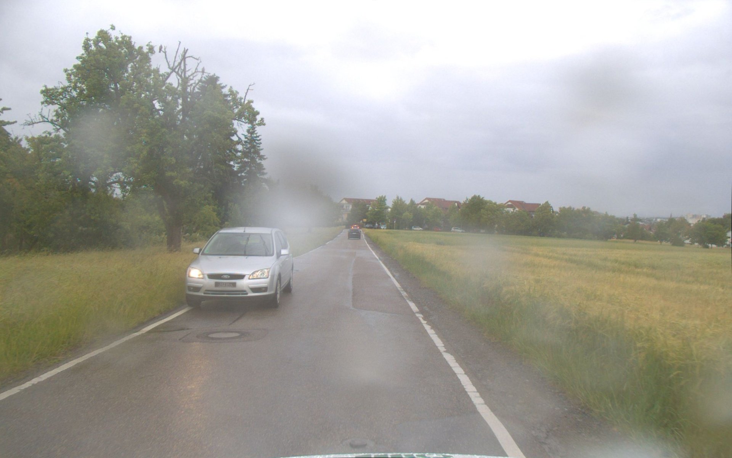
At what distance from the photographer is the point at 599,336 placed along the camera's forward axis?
22.6 feet

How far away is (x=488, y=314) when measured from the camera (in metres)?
9.90

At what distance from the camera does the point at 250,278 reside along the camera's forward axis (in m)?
11.8

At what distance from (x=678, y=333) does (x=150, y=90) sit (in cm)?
2194

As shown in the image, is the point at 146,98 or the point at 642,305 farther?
the point at 146,98

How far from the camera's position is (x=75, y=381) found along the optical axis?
6.35 meters

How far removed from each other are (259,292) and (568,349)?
664 centimetres

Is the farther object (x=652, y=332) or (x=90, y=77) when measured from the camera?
(x=90, y=77)

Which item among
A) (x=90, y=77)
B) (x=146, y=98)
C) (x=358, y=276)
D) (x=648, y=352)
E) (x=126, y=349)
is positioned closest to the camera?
(x=648, y=352)

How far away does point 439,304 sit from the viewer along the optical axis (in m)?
12.8

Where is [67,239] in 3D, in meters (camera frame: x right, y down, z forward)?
(-16.17, 0.74, 32.67)

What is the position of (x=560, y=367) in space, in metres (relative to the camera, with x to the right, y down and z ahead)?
(1.98, 1.42, 6.46)

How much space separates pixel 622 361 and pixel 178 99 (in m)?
22.2

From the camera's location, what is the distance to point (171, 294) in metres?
12.2

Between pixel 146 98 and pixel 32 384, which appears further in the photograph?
pixel 146 98

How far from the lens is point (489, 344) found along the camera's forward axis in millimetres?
8289

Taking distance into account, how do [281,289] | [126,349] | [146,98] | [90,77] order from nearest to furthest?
1. [126,349]
2. [281,289]
3. [146,98]
4. [90,77]

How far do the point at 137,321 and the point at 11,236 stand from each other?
28510 millimetres

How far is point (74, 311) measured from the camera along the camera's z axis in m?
8.85

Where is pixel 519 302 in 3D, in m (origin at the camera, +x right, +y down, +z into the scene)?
(2.21, 1.10, 9.21)

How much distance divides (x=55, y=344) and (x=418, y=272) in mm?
13976

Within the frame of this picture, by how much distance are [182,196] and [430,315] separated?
19133 millimetres

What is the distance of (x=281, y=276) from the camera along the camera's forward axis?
40.3 feet
